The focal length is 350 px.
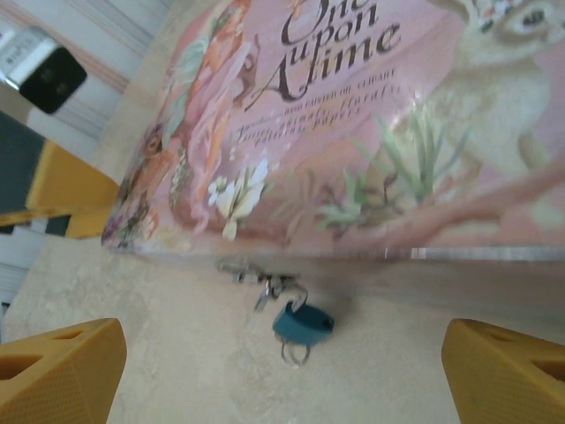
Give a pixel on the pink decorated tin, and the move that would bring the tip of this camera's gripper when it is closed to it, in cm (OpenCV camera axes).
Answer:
[353, 115], offset (2.2, -6.4, 1.5)

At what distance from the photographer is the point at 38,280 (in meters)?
0.552

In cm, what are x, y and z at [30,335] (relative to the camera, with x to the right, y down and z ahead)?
(-34.8, 17.4, 47.9)

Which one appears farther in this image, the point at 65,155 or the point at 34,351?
the point at 65,155

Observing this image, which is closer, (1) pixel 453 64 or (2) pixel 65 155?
(1) pixel 453 64

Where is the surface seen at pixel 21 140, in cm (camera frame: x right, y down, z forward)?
(-12.6, -3.4, 16.8)

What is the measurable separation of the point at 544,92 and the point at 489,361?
0.059 metres

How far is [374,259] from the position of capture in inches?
3.46

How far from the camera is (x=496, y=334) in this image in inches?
3.20

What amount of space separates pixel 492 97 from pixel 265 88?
0.094 meters

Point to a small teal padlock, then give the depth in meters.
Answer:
(302, 323), 0.163 meters

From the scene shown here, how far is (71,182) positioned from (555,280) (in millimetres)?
198

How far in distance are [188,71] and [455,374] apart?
21.3 cm

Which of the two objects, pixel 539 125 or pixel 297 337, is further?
pixel 297 337

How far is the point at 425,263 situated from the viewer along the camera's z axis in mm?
82

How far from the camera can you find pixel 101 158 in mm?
581

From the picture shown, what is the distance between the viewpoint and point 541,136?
70 mm

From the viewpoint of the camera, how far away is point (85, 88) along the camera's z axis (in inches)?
25.96

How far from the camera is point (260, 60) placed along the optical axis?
0.538ft
